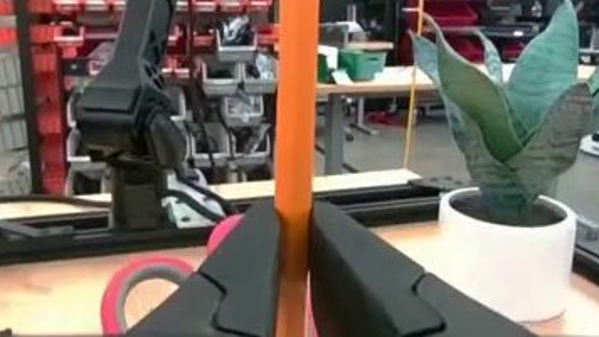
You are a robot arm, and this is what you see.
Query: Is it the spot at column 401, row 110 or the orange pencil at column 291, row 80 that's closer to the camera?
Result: the orange pencil at column 291, row 80
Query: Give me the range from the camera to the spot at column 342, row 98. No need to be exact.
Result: 2.5 meters
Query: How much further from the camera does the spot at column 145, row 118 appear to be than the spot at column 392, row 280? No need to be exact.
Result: 0.4 meters
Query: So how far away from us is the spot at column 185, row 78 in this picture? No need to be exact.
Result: 2.1 meters
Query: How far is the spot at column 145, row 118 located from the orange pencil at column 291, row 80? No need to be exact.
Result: 0.4 meters
